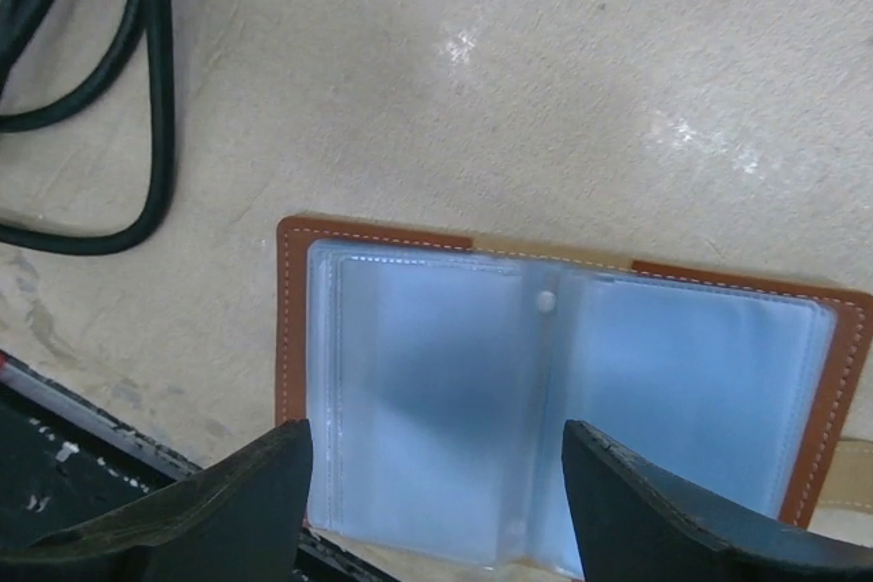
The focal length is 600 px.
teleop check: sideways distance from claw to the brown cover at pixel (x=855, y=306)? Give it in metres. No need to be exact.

It's 0.11 metres right.

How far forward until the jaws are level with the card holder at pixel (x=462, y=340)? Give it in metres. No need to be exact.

0.03 metres or so.

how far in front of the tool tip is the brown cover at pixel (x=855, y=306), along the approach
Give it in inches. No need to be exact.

1 inch more.

